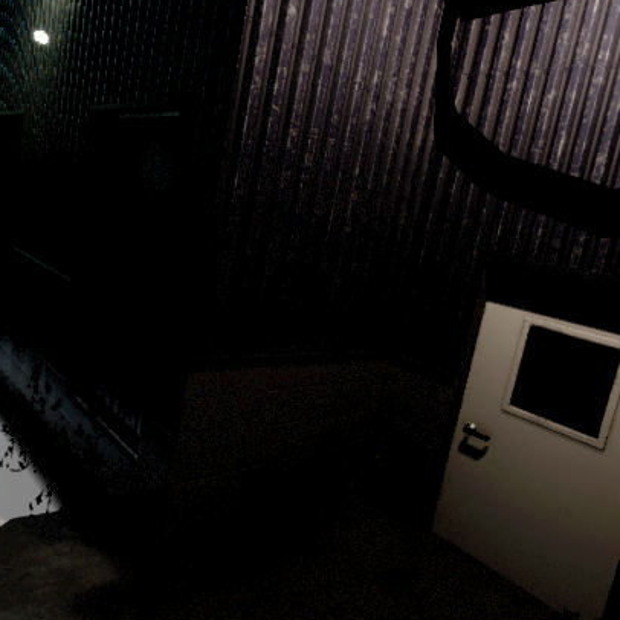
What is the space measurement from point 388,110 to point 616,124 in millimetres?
1628

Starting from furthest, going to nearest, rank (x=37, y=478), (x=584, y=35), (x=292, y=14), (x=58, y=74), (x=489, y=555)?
(x=58, y=74) → (x=37, y=478) → (x=489, y=555) → (x=584, y=35) → (x=292, y=14)

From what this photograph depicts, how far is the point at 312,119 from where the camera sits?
3.34m

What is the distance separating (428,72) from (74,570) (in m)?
4.44

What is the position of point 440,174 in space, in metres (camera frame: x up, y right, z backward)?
(1.17, 1.17, -4.17)

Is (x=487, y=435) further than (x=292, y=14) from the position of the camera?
Yes

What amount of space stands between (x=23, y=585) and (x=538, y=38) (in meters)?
5.11

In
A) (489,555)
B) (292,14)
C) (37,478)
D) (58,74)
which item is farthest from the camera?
(58,74)

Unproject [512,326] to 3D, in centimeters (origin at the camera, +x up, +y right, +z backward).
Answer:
(-14, 167, -378)

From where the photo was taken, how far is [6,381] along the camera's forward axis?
621 cm

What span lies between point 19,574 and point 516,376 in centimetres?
368

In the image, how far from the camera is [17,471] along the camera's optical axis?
4.72m

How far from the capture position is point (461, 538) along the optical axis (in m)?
4.04

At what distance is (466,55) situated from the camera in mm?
4036

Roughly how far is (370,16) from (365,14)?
1.8 inches

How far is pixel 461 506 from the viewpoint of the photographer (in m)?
4.05

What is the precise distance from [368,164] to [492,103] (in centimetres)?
116

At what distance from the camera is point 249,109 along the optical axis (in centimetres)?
303

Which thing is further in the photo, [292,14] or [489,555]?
[489,555]

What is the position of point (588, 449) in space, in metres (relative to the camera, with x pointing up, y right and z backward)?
(-1.03, 2.05, -3.30)

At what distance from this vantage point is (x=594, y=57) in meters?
3.25

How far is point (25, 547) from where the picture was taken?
3.65 meters
